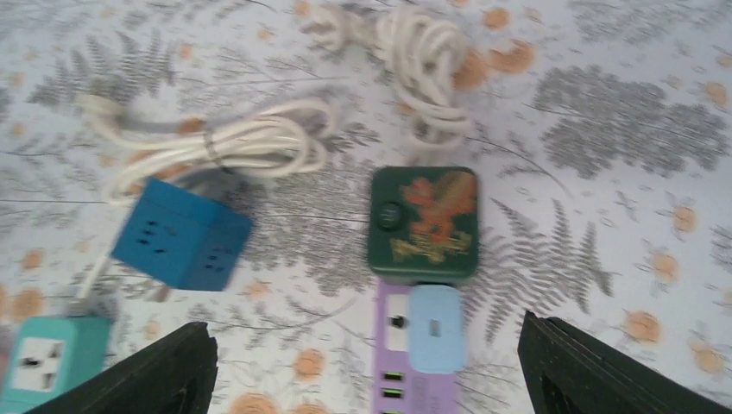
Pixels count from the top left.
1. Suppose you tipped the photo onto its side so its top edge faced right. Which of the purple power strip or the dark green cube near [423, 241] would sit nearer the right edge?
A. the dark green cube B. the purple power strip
A
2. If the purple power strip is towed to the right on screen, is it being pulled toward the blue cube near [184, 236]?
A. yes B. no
B
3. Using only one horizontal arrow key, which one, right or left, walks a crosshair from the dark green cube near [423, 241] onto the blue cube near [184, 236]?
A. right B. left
B
